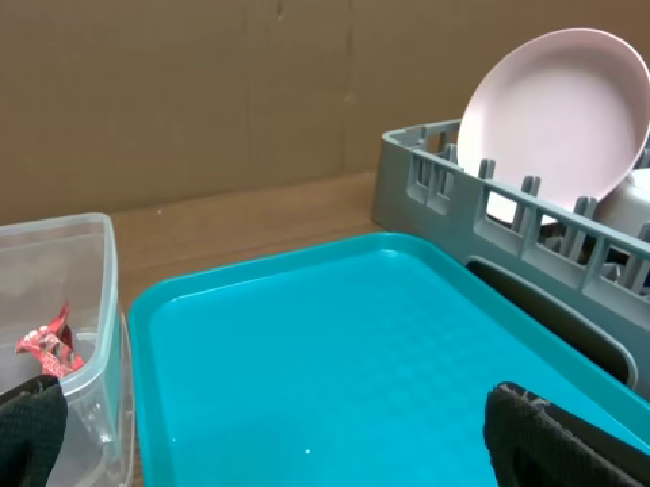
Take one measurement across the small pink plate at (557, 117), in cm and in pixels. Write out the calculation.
True size ≈ 16.7 cm
Opposite edges: (483, 82), (645, 142)
Size in pixels = √((645 − 483)² + (142 − 82)²) = 173 px
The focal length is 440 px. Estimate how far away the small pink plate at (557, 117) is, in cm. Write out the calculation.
Distance from the camera = focal length × true size ÷ size in pixels = 440 × 16.7 ÷ 173 = 42.5 cm
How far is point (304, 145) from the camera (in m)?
0.627
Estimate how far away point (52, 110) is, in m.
0.513
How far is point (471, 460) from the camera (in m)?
0.256
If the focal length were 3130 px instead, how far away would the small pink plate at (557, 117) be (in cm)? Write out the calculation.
Distance from the camera = focal length × true size ÷ size in pixels = 3130 × 16.7 ÷ 173 = 302.1 cm
